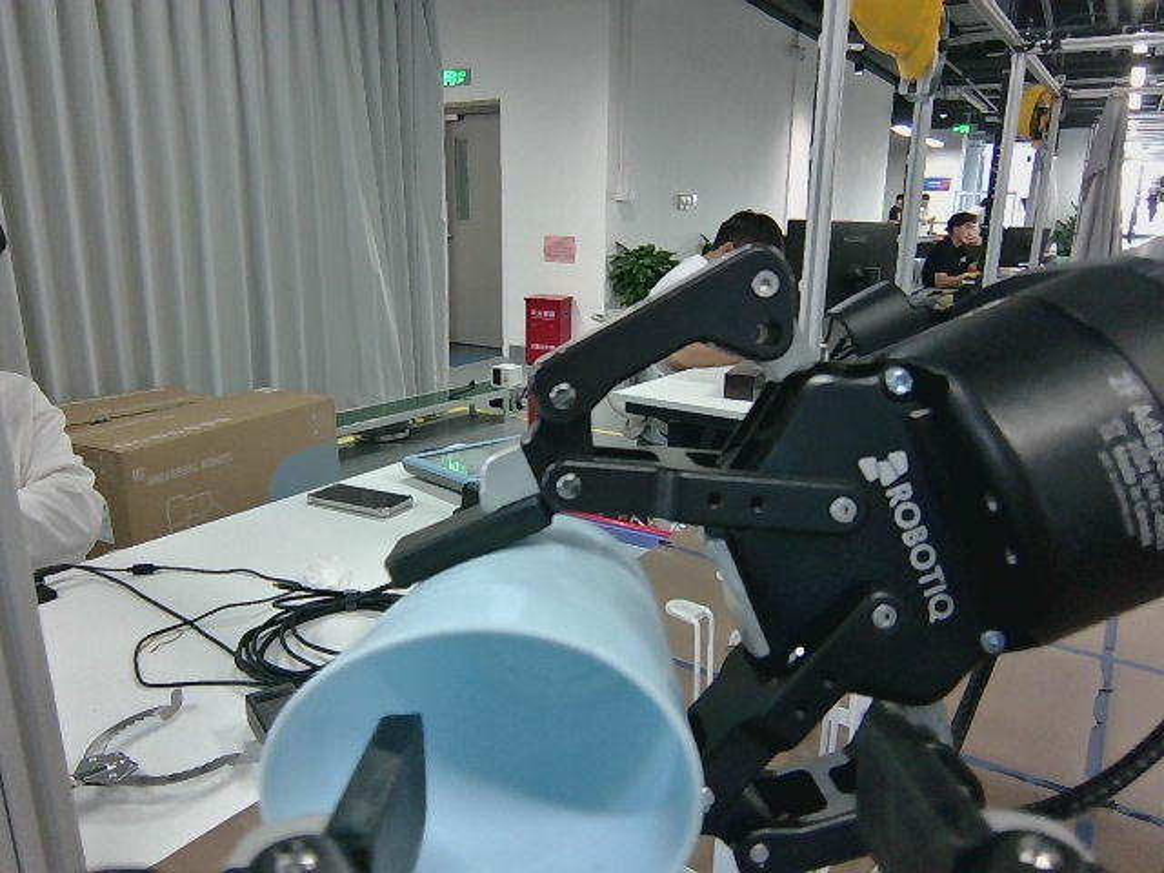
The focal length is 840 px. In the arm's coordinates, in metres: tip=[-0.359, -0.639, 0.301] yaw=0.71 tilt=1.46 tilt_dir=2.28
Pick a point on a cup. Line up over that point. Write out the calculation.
Cup: at (548, 786)
Where the gripper would land: (651, 742)
Error right in the image ≈ -0.020 m
Error up in the image ≈ 0.011 m (measured in the arm's xy plane; from this camera angle, the point appears below the landing spot)
Image right, in the arm's axes = (cos(yaw), sin(yaw)) = (cos(0.71), sin(0.71)) = (0.758, 0.652)
Image up, in the arm's axes = (-sin(yaw), cos(yaw)) = (-0.652, 0.758)
Move = error right · image right + error up · image up = -0.020 · (0.758, 0.652) + 0.011 · (-0.652, 0.758) = (-0.022, -0.005) m
New position = tip + move = (-0.359, -0.639) + (-0.022, -0.005) = (-0.381, -0.644) m
Distance to move = √((-0.022)² + (-0.005)²) = 0.023 m
Already lined up (within 0.02 m)? 0.023 ≥ 0.02, so no
